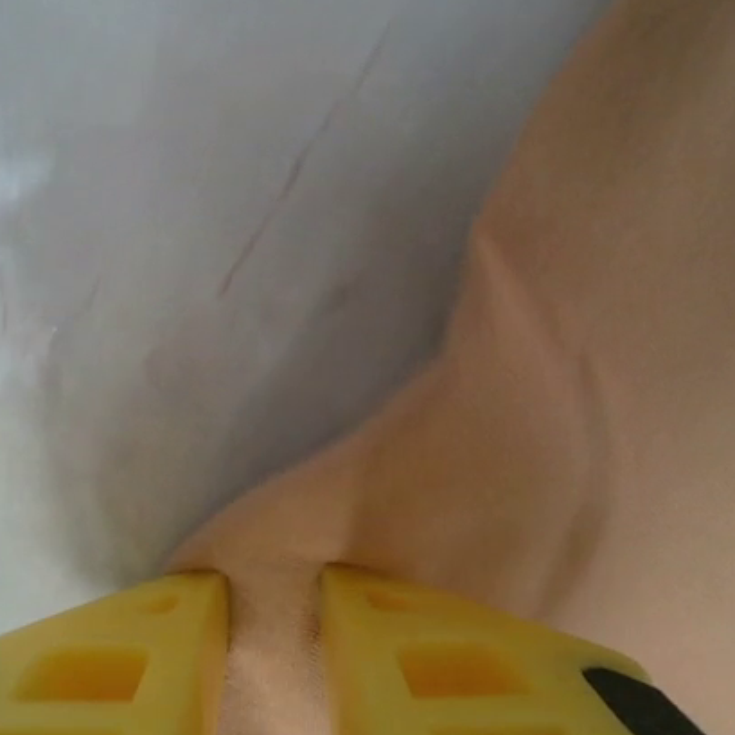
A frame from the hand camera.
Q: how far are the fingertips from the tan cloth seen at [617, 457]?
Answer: 4.6 cm
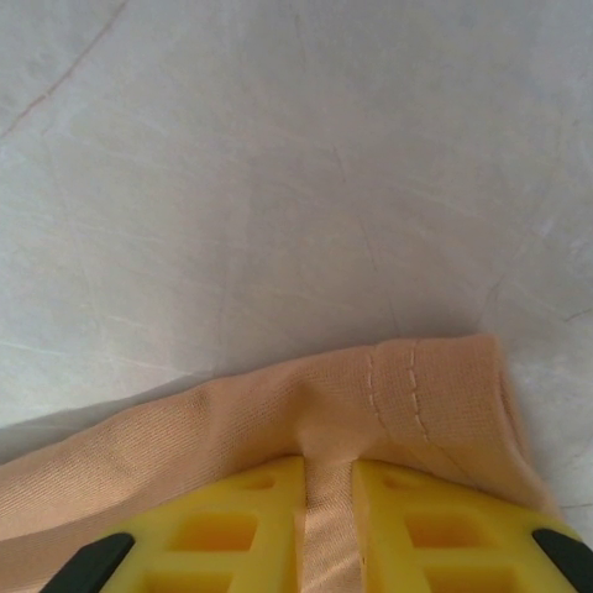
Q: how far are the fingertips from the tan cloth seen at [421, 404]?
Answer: 3.0 cm
